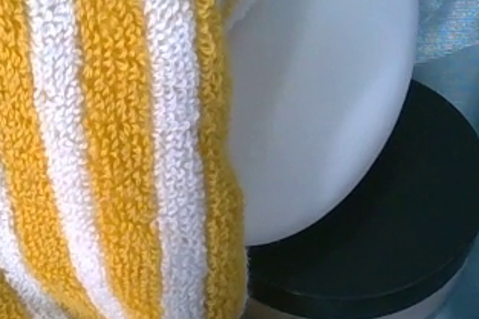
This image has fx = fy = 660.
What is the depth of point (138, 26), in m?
0.09
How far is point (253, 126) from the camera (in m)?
0.12
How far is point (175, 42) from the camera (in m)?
0.10
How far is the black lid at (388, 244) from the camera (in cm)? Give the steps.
Real span ≈ 2.7 cm
Edge pixels: (343, 200), (437, 292)
Span in pixels = √((437 − 343)² + (292 − 200)²) = 132 px
Distance = focal length × real span / span in pixels = 660 × 2.7 / 132 = 13.5 cm
